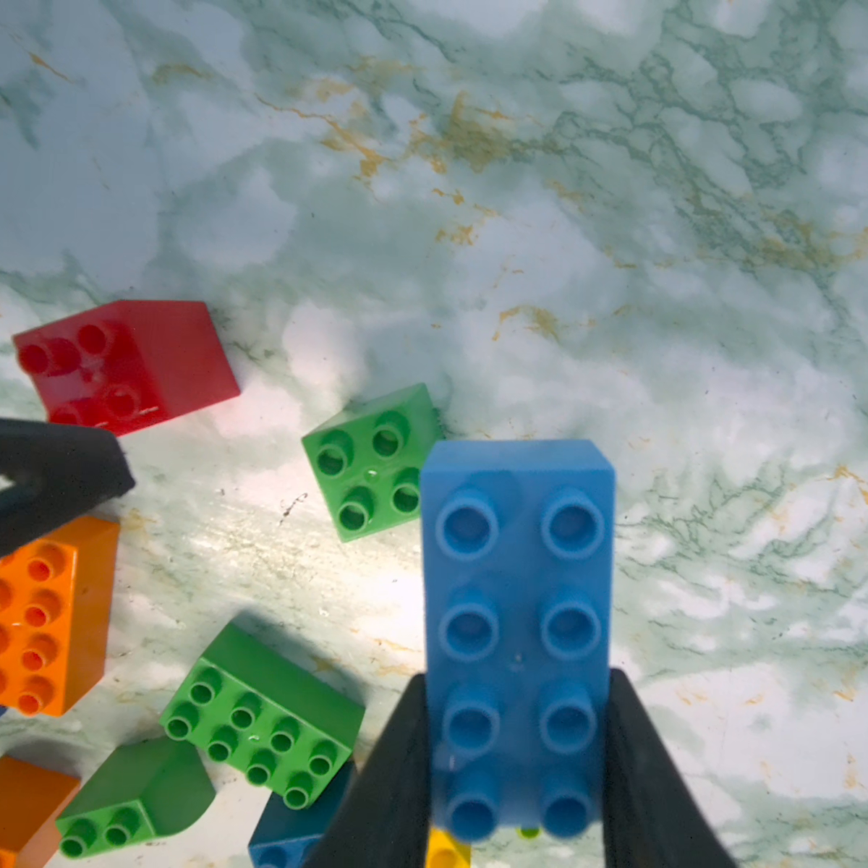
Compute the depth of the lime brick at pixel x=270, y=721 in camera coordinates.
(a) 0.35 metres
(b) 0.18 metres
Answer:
b
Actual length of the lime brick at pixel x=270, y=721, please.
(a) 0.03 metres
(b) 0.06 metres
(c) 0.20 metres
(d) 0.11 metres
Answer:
b
